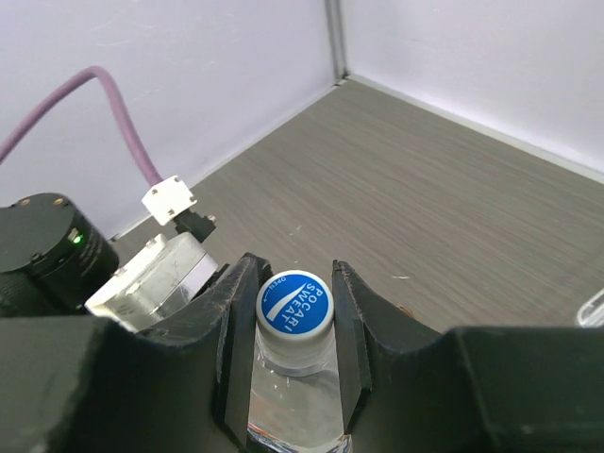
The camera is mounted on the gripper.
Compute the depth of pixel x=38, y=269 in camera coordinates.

7.5 inches.

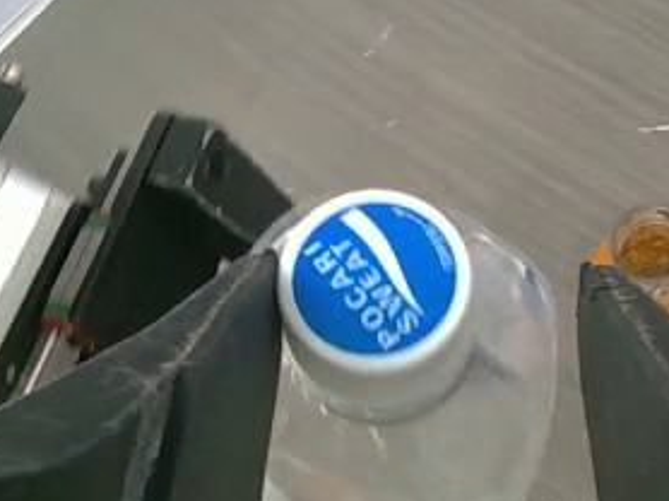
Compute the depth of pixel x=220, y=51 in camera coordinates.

24.9 inches.

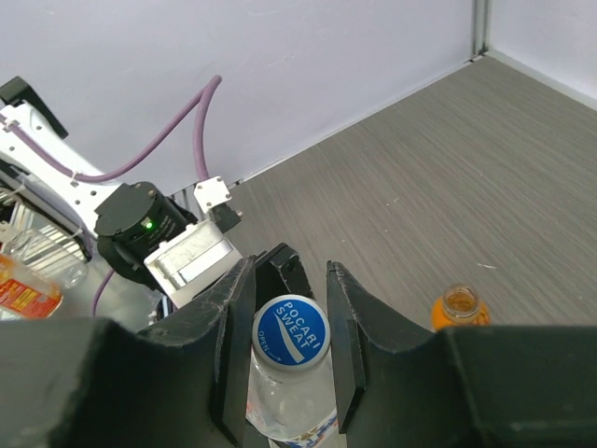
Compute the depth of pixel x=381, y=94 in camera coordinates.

33.5 inches.

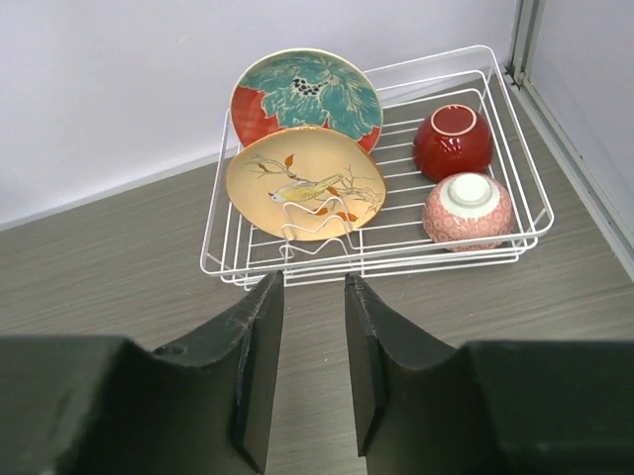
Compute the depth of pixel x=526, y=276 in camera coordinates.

18.8 inches.

